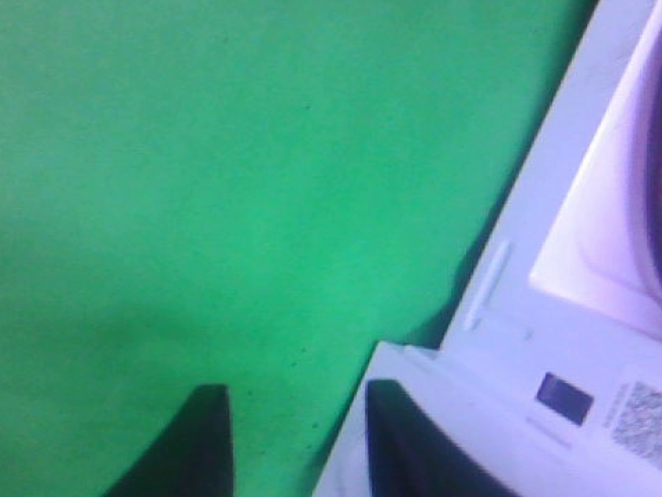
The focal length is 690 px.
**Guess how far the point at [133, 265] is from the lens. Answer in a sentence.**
Along the camera's viewing axis, the point at [133, 265] is 24.3cm out.

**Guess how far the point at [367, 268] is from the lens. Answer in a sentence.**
Along the camera's viewing axis, the point at [367, 268] is 29.4cm out.

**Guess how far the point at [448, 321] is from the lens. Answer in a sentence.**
Along the camera's viewing axis, the point at [448, 321] is 32.6cm out.

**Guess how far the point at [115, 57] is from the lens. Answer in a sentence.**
Along the camera's viewing axis, the point at [115, 57] is 21.9cm out.

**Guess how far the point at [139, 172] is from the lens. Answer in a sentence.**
Along the camera's viewing axis, the point at [139, 172] is 23.4cm out.

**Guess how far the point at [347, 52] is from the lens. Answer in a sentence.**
Along the camera's viewing axis, the point at [347, 52] is 26.0cm out.

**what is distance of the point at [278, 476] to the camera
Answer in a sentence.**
In camera coordinates, the point at [278, 476] has a depth of 30.4cm.

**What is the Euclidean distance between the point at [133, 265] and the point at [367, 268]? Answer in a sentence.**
The real-world distance between the point at [133, 265] and the point at [367, 268] is approximately 9.9cm.

